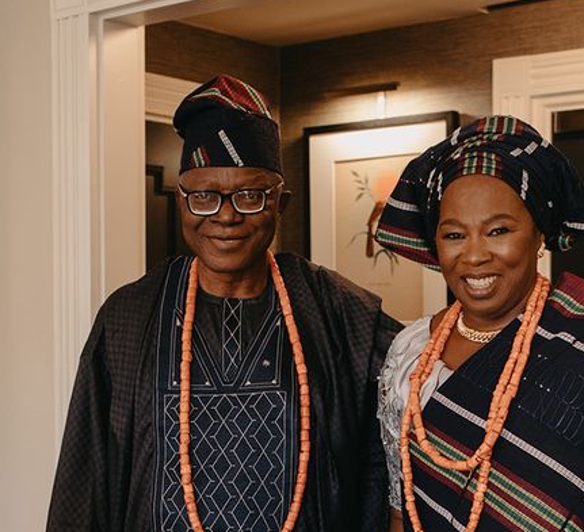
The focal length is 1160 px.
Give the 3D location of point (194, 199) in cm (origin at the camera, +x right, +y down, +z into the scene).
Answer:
(-18, -12, 218)

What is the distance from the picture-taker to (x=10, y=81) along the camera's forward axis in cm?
300

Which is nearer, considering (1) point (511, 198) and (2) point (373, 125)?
(1) point (511, 198)

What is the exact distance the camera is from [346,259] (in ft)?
14.5

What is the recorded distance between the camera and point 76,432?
2.29 meters

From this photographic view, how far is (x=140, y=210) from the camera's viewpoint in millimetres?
2918

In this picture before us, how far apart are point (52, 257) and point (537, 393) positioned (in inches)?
58.8

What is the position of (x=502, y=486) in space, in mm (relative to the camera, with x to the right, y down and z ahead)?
(327, 343, 1784)

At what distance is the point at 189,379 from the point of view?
86.6 inches

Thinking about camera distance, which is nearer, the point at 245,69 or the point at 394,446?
the point at 394,446

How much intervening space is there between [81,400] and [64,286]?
590 millimetres

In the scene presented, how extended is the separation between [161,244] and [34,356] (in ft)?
4.34

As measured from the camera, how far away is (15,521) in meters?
2.97

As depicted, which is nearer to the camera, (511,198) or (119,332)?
(511,198)

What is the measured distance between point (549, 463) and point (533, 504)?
67 mm

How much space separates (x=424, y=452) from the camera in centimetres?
188

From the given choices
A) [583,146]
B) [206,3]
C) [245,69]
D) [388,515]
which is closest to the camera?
[388,515]

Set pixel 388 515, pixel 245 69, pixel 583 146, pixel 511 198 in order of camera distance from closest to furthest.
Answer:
pixel 511 198
pixel 388 515
pixel 583 146
pixel 245 69

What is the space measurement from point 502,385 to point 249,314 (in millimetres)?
620

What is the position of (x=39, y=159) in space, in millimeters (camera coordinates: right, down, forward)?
(-629, -266, 2931)

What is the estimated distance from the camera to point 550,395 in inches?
69.6

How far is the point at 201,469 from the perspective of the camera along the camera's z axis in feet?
7.09

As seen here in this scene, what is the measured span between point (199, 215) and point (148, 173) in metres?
2.00
